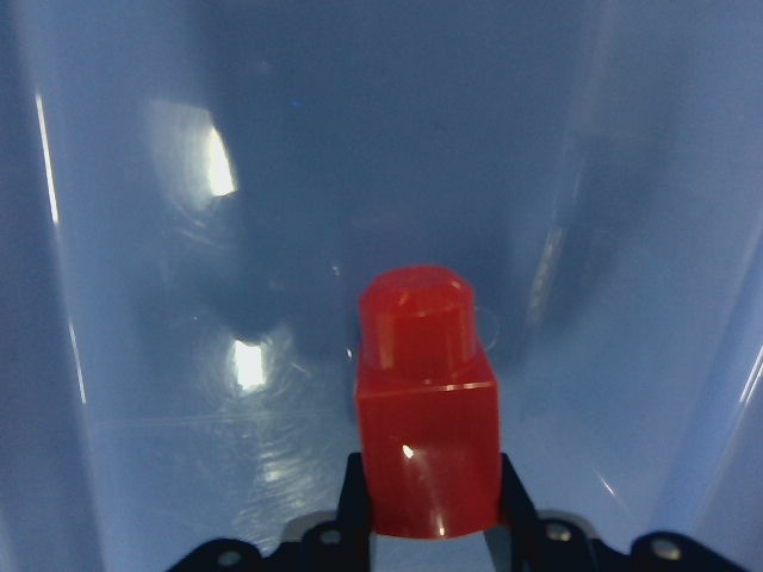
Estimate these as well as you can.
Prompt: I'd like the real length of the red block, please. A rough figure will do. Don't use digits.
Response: Three inches.

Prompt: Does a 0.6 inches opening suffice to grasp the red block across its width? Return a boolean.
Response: False

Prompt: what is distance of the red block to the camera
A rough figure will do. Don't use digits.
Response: Five inches.

